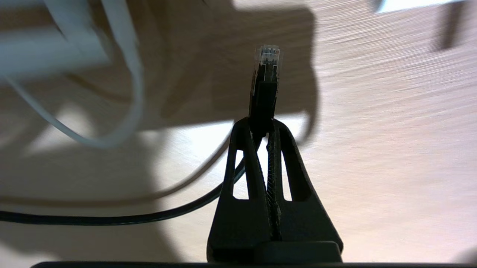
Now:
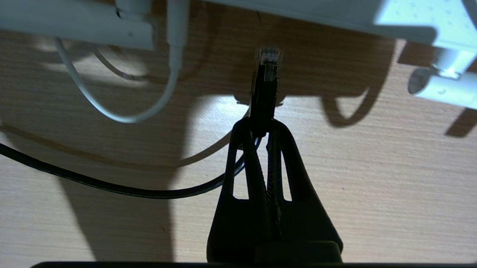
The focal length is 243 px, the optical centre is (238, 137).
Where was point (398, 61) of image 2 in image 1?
out of view
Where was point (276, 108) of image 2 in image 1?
hidden
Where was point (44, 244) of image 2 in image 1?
out of view
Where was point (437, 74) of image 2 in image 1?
out of view
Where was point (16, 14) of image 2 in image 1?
out of view
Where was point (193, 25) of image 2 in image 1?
[145, 30]
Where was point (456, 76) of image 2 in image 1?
out of view
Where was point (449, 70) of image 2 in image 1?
out of view
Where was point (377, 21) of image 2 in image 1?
out of view
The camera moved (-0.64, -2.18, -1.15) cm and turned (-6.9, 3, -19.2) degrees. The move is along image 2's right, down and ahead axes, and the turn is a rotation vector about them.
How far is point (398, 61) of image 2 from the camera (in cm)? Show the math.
Same point in image 1: out of view, so can't triangulate
Depth ≈ 12.2 cm
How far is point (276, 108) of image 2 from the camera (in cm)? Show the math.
Same point in image 1: hidden, so can't triangulate
Depth ≈ 13.8 cm
